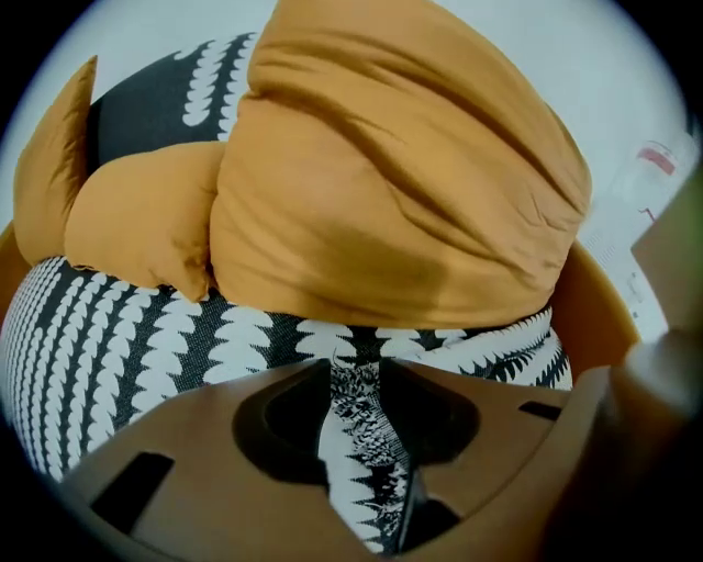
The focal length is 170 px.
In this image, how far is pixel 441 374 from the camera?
0.062 metres

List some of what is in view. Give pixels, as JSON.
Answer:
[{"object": "blanket", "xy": [132, 341]}]
